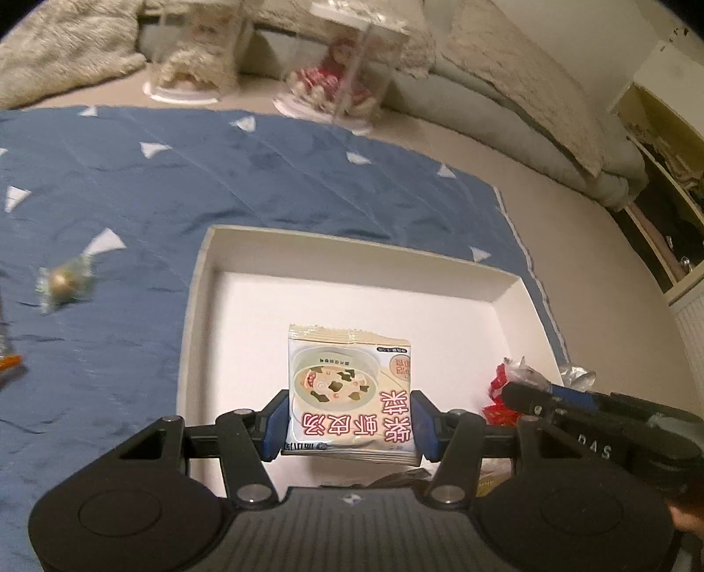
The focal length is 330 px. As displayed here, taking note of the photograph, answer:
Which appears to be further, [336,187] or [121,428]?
[336,187]

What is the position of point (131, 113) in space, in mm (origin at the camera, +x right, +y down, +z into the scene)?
(-321, -304, 326)

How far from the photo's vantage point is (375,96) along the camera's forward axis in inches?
19.94

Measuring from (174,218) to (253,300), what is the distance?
122 mm

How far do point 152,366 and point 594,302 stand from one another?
726 mm

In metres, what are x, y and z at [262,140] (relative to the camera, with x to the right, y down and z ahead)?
(-0.117, -0.238, 0.375)

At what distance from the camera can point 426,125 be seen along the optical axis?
0.692 meters

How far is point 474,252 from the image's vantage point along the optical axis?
420 millimetres

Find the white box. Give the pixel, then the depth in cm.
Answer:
(193,308), 18.6 cm

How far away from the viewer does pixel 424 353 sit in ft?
0.962

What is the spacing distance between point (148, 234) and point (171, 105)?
34.2 centimetres

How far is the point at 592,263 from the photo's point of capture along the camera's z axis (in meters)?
0.649

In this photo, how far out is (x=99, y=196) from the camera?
25.0 cm

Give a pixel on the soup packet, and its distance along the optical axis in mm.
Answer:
(349, 391), 136 mm

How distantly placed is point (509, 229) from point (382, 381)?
18.58 inches

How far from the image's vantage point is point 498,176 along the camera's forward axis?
673mm

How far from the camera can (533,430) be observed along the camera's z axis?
0.277 feet

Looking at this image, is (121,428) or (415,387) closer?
(121,428)

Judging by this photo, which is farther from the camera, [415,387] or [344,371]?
[415,387]
